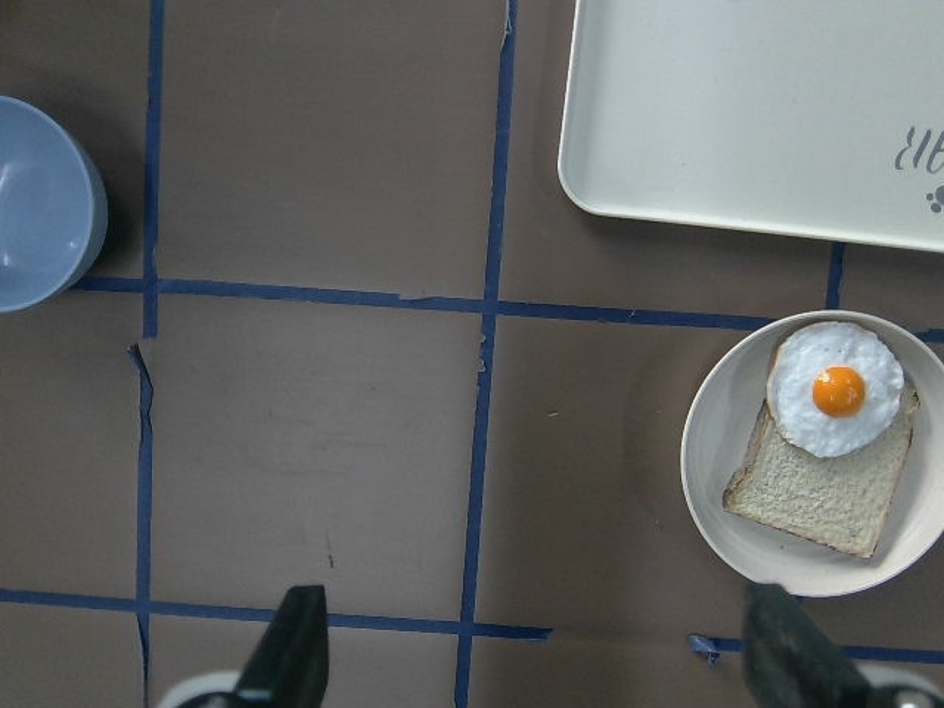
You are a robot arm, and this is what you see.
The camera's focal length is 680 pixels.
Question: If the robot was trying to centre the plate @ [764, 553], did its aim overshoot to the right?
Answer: no

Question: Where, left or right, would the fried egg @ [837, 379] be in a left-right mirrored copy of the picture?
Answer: left

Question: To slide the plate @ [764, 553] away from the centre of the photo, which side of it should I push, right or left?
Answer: left

